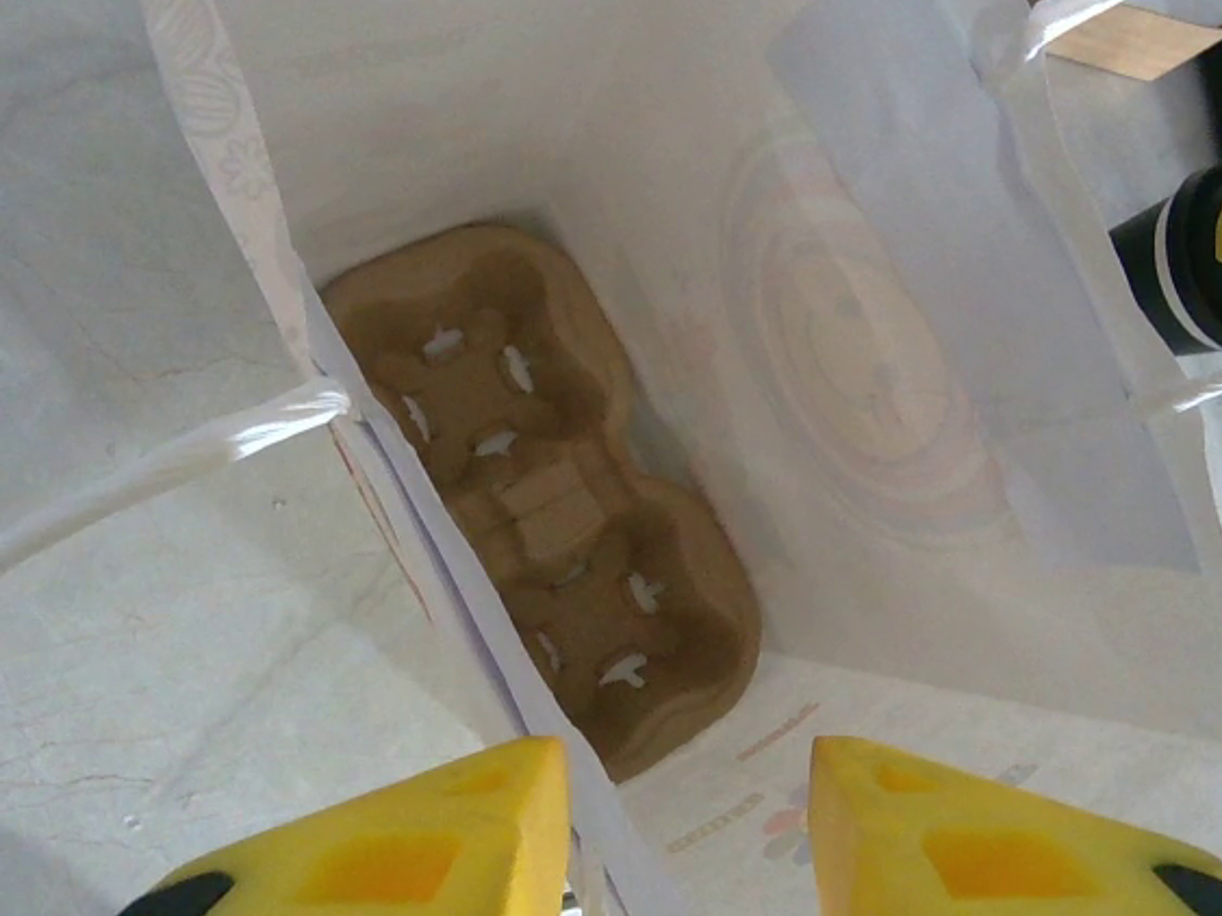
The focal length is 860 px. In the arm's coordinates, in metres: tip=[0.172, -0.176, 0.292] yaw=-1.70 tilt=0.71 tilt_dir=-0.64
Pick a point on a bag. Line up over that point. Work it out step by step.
Bag: pixel (956, 372)
Going straight down, the gripper lands at: (423, 646)
Error right in the image ≈ 0.094 m
Error up in the image ≈ 0.070 m
Image right, in the arm's axes = (cos(yaw), sin(yaw)) = (cos(-1.70), sin(-1.70)) = (-0.129, -0.992)
Image up, in the arm's axes = (-sin(yaw), cos(yaw)) = (0.992, -0.129)
Move = error right × image right + error up × image up = 0.094 × (-0.129, -0.992) + 0.070 × (0.992, -0.129) = (0.057, -0.102) m
Target = tip + move = (0.172, -0.176) + (0.057, -0.102) = (0.229, -0.278) m
Distance to move = √(0.057² + (-0.102)²) = 0.117 m
Lined up before the move (within 0.02 m)? 0.117 ≥ 0.02, so no
